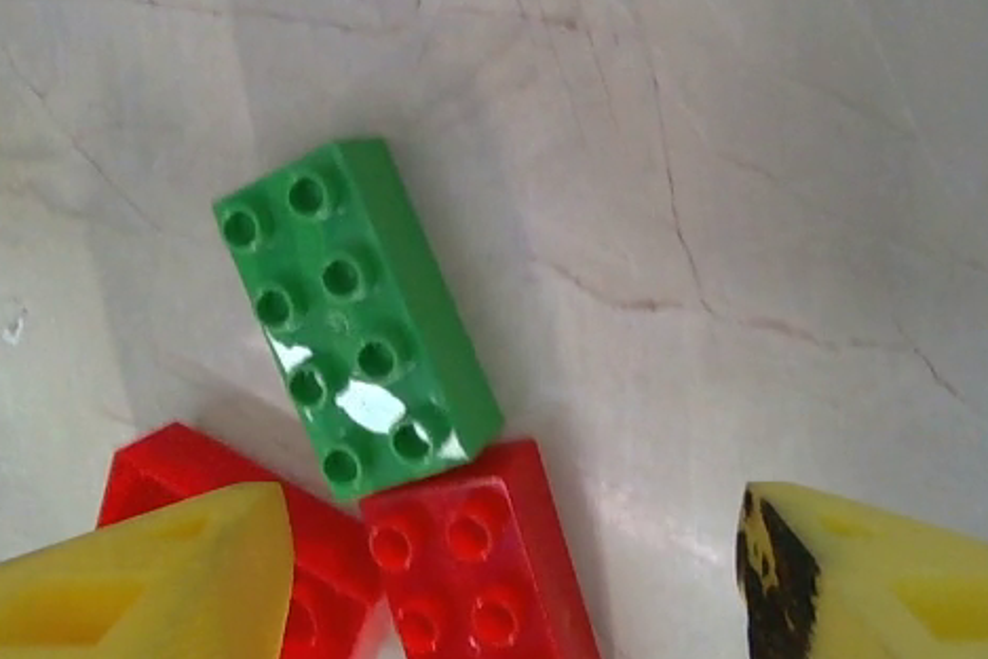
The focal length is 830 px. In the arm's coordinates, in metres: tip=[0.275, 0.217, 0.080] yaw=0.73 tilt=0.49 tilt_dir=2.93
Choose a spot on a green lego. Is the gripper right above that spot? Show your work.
Green lego: at (359, 315)
Where the gripper would land: (618, 371)
Gap right in the image ≈ -0.044 m
Gap up in the image ≈ 0.012 m
Image right, in the arm's axes = (cos(yaw), sin(yaw)) = (cos(0.73), sin(0.73)) = (0.745, 0.667)
Image up, in the arm's axes = (-sin(yaw), cos(yaw)) = (-0.667, 0.745)
Move = gap right × image right + gap up × image up = -0.044 × (0.745, 0.667) + 0.012 × (-0.667, 0.745) = (-0.041, -0.020) m
Goal = tip + move = (0.275, 0.217) + (-0.041, -0.020) = (0.234, 0.197) m
Distance to move = √((-0.041)² + (-0.020)²) = 0.046 m
Lined up (within 0.02 m)? 0.046 ≥ 0.02, so no
